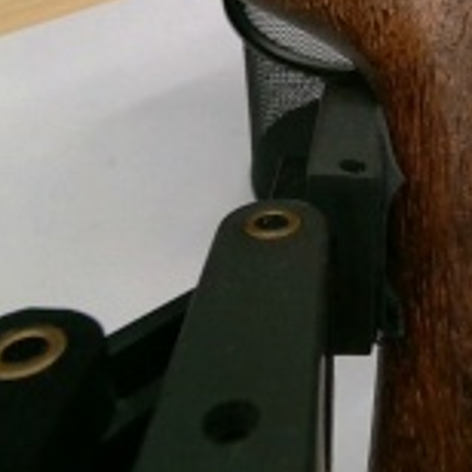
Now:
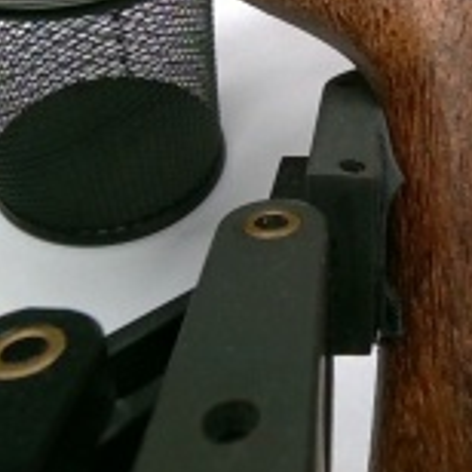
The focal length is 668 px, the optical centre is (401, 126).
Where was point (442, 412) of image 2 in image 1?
moved
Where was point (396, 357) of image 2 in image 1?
on the gripper
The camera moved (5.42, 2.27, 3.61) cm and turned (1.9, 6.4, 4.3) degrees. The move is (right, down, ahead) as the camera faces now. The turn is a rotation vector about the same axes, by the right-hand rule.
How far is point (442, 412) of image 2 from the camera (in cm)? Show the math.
Same point in image 1: it moved, so can't triangulate
Estimated depth ≈ 7.6 cm
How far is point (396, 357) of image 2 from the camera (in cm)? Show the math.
Same point in image 1: it moves with the camera, so can't triangulate
Estimated depth ≈ 7.9 cm
